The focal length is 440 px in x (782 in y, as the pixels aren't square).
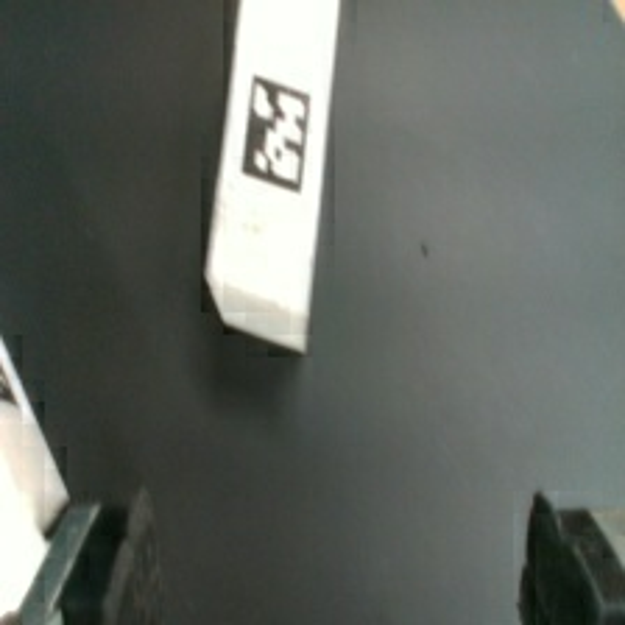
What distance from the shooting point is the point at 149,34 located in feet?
0.57

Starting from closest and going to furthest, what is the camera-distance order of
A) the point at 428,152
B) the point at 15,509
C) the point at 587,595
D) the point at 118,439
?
the point at 587,595
the point at 15,509
the point at 118,439
the point at 428,152

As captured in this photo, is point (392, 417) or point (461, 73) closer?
point (392, 417)

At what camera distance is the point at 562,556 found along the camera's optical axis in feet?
0.24

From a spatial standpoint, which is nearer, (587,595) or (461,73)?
(587,595)

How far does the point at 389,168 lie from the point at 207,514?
9.9cm

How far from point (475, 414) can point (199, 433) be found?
99mm

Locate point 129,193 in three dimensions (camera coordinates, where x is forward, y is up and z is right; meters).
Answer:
(0.165, 0.024, -0.070)

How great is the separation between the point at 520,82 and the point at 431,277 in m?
0.06

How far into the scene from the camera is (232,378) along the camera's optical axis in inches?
6.22

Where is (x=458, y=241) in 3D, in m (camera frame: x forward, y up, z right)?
(0.170, 0.014, 0.055)

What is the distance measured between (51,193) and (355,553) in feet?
0.44

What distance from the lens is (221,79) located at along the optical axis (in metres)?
0.17

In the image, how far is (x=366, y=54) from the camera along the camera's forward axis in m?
0.18

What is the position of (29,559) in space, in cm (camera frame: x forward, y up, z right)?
(12.8, -4.1, -8.3)

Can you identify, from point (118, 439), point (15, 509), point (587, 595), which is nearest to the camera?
point (587, 595)

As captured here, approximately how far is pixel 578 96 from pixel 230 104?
5.57 inches

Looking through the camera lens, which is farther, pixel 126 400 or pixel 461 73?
pixel 461 73

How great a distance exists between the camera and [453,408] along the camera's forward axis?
0.528 ft

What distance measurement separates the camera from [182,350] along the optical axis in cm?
15.9

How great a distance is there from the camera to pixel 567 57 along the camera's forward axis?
0.18 meters

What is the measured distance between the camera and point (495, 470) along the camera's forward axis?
15.9cm

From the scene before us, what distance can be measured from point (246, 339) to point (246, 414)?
0.01 metres
